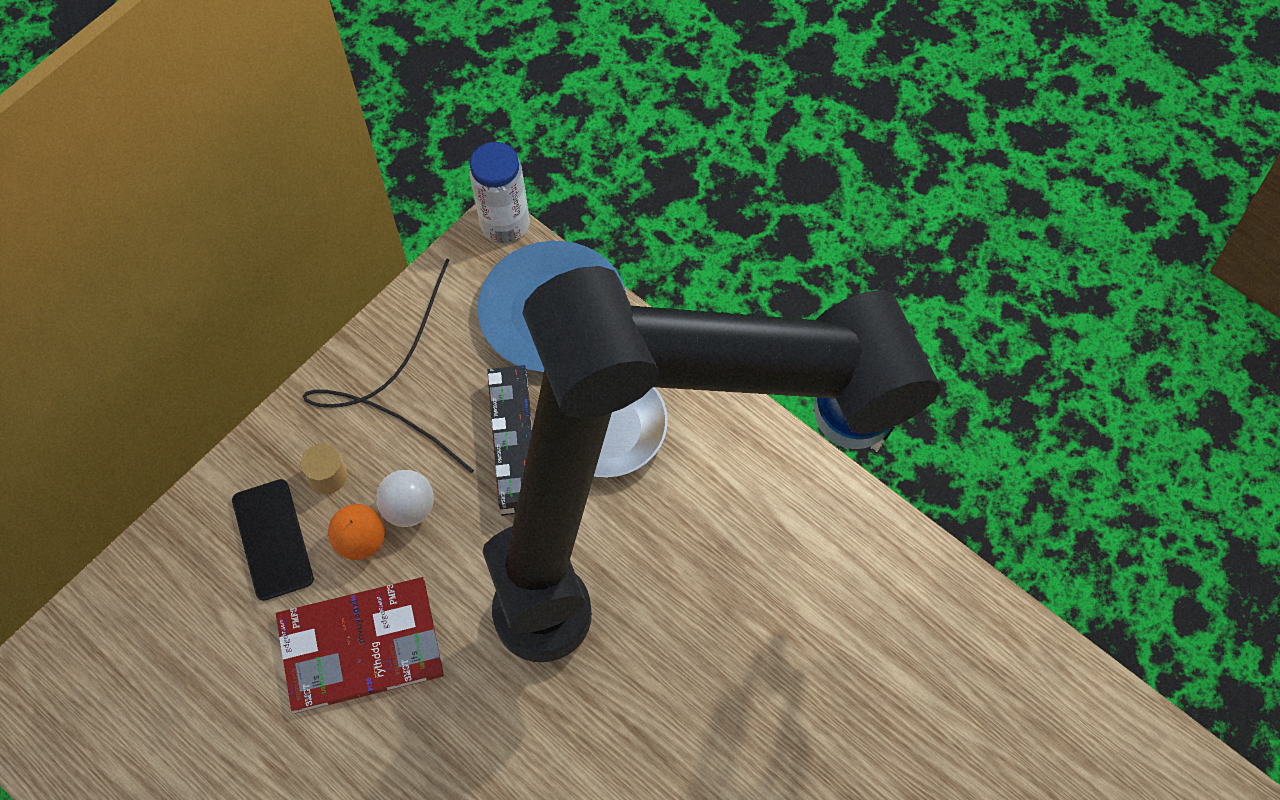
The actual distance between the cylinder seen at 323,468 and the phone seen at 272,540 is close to 0.11m.
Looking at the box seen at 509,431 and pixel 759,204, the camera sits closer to the box seen at 509,431.
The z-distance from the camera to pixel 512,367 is 2.01m.
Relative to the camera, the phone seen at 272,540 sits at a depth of 1.95m.
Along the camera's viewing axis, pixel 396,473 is 1.93m out.
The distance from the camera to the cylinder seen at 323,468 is 1.95m.
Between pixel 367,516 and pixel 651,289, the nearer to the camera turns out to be pixel 367,516.
